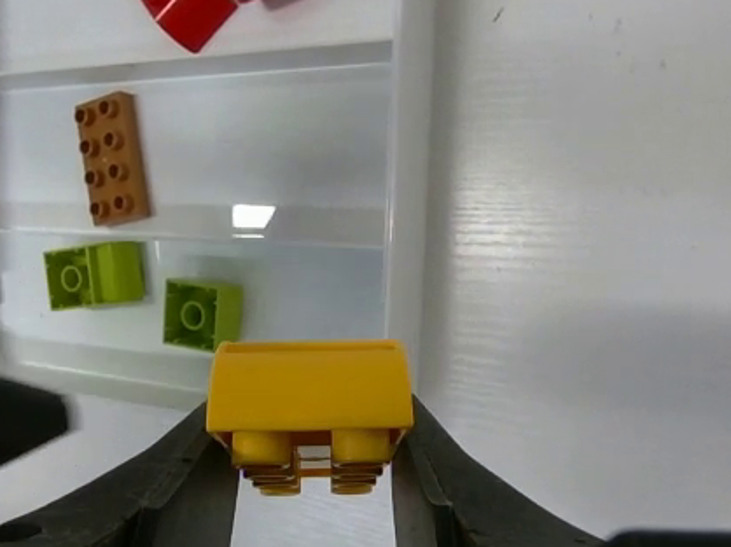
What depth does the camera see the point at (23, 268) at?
38.8 cm
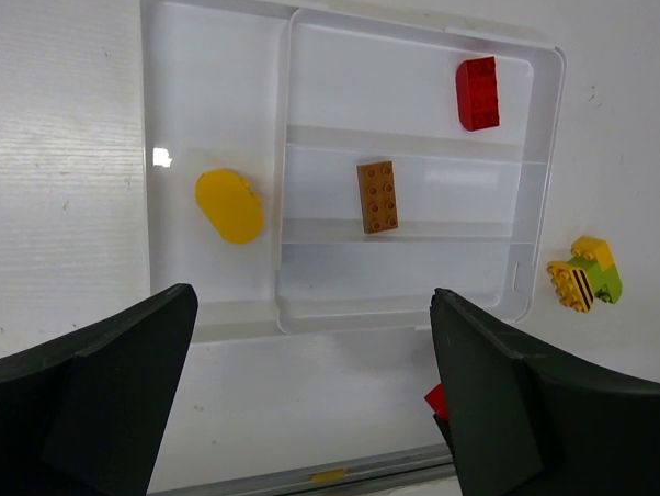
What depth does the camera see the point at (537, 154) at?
42.9 cm
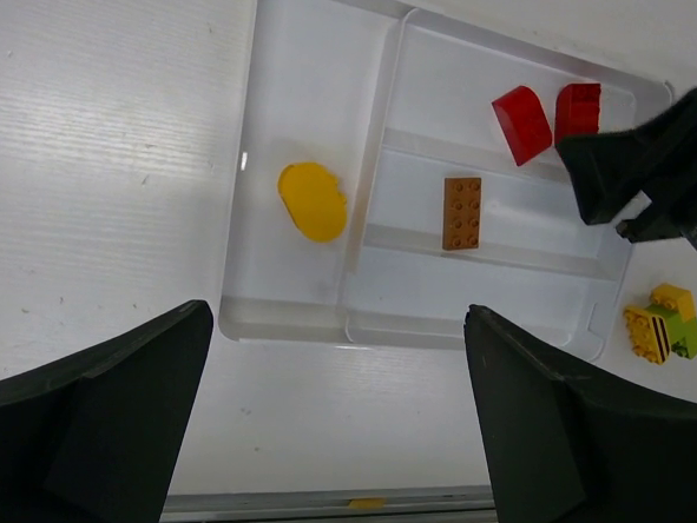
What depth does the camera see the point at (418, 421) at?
45.6 cm
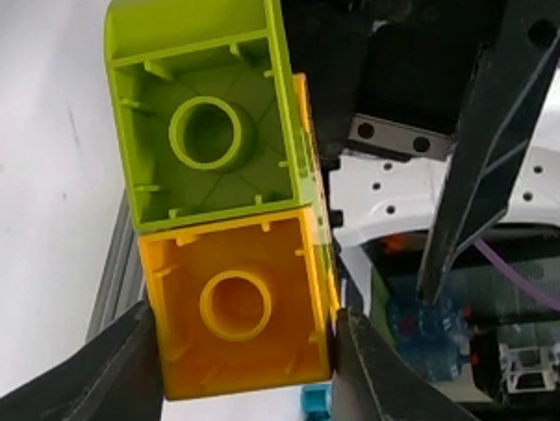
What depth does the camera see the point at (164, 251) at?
13.3 cm
